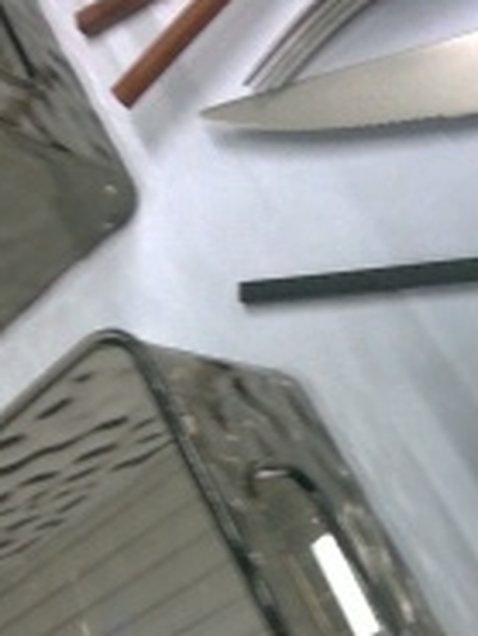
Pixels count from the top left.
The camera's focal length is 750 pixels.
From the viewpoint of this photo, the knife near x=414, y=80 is 7.9 inches away.
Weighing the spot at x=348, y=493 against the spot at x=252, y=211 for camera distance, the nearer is the spot at x=348, y=493.
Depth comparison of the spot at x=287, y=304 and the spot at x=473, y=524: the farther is the spot at x=287, y=304.
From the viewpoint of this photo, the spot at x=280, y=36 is 8.2 inches away.
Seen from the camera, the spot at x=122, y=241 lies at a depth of 9.7 inches.
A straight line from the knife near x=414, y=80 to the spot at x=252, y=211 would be 2.2 inches long.
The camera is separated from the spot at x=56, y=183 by 8.4 inches.
